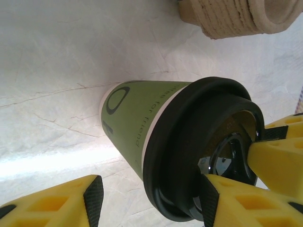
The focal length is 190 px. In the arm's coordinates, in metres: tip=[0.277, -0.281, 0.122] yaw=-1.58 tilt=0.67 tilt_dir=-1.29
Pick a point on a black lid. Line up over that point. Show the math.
Black lid: pixel (190, 142)
Spot straight below the gripper: (150, 184)
Gap right in the picture ≈ 0.013 m
Gap up in the picture ≈ 0.024 m
Picture right, in the arm's axes = (cos(yaw), sin(yaw)) = (cos(-1.58), sin(-1.58)) = (-0.009, -1.000)
Picture up, in the arm's axes = (-sin(yaw), cos(yaw)) = (1.000, -0.009)
Move = gap right × picture right + gap up × picture up = 0.013 × (-0.009, -1.000) + 0.024 × (1.000, -0.009) = (0.024, -0.013) m
Target = tip + move = (0.277, -0.281) + (0.024, -0.013) = (0.301, -0.294) m
Distance to move = √(0.024² + (-0.013)²) = 0.027 m
Already lined up (within 0.02 m)? 0.027 ≥ 0.02, so no
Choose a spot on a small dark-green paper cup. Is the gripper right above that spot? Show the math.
Small dark-green paper cup: pixel (137, 113)
Spot straight below the gripper: (150, 184)
Gap right in the picture ≈ 0.011 m (as if seen from straight overhead; perspective puts the point's pixel left of the landing spot)
Gap up in the picture ≈ 0.029 m
Picture right, in the arm's axes = (cos(yaw), sin(yaw)) = (cos(-1.58), sin(-1.58)) = (-0.009, -1.000)
Picture up, in the arm's axes = (-sin(yaw), cos(yaw)) = (1.000, -0.009)
Move = gap right × picture right + gap up × picture up = 0.011 × (-0.009, -1.000) + 0.029 × (1.000, -0.009) = (0.029, -0.011) m
Target = tip + move = (0.277, -0.281) + (0.029, -0.011) = (0.306, -0.292) m
Distance to move = √(0.029² + (-0.011)²) = 0.031 m
Lined up (within 0.02 m)? 0.031 ≥ 0.02, so no
